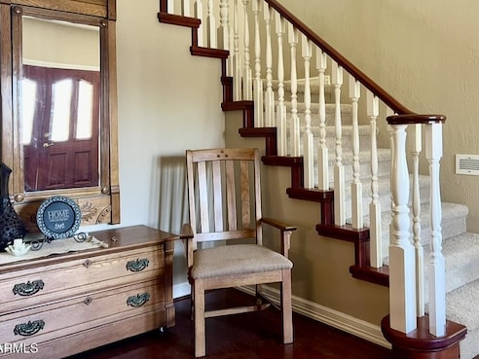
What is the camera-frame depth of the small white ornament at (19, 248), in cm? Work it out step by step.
Opposite edges: (5, 248), (30, 248)
True size parallel to the image plane ≈ 11.9 cm
Size in the image = 30 - 5 = 25 px
Focal length ≈ 440 px
Depth = focal length × true size / size in the image = 440 × 11.9 / 25 = 209.4 cm
